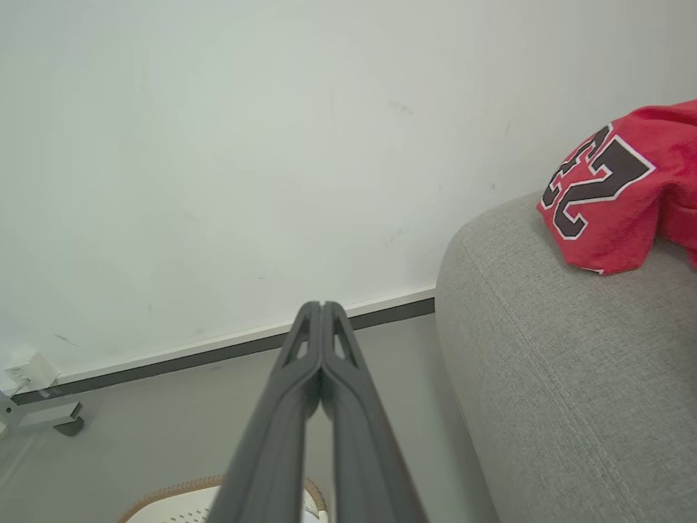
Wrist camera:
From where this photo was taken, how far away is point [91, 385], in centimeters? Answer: Around 88.3 cm.
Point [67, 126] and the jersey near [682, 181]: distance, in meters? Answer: My estimate is 0.793 m.
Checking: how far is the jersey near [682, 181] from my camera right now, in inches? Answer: Somewhere near 9.0 in.
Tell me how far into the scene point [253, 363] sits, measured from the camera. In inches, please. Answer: It's 32.4 in away.
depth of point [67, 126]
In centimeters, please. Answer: Point [67, 126] sits about 58.3 cm away.
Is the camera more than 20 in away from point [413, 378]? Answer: yes
